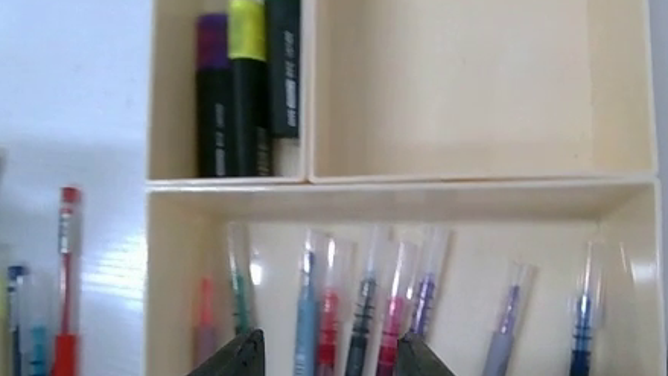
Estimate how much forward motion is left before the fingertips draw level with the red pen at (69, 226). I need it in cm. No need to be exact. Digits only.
15

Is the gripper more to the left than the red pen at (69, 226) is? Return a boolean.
False

